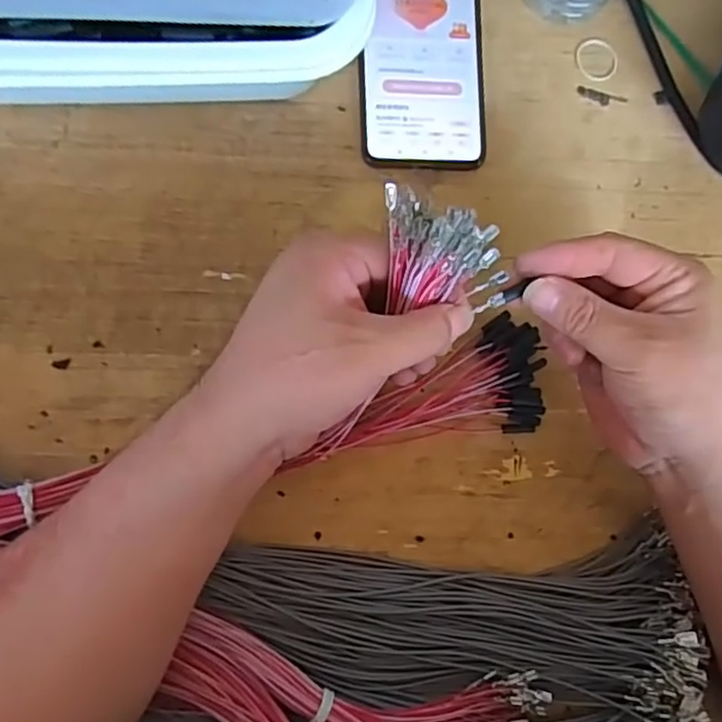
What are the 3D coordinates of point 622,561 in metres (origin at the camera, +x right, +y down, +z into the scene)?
(0.163, 0.125, 0.379)

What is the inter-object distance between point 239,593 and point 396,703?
109 millimetres

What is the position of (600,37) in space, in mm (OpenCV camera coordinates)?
(162, -214, 440)

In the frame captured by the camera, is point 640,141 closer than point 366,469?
No

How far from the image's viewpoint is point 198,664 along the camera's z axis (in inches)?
13.34

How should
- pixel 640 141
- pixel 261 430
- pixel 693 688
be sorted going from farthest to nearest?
1. pixel 640 141
2. pixel 693 688
3. pixel 261 430

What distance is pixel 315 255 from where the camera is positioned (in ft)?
0.977

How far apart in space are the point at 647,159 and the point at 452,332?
22.5 cm

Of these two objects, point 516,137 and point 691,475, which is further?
point 516,137

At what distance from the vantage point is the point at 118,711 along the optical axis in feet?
1.023

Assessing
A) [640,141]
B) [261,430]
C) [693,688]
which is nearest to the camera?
[261,430]

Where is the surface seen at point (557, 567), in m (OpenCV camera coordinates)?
(0.123, 0.129, 0.383)

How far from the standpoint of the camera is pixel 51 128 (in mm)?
417

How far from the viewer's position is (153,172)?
0.417 m

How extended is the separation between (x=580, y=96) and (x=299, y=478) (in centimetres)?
30.8

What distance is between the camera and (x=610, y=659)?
34.9cm

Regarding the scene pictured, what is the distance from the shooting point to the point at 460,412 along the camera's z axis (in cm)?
39.2

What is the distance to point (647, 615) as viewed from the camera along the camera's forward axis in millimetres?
363

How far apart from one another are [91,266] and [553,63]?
1.041 ft

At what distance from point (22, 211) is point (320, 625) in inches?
11.44

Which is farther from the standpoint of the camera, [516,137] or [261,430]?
[516,137]

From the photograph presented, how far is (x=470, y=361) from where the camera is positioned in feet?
1.284

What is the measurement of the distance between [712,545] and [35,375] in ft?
1.261
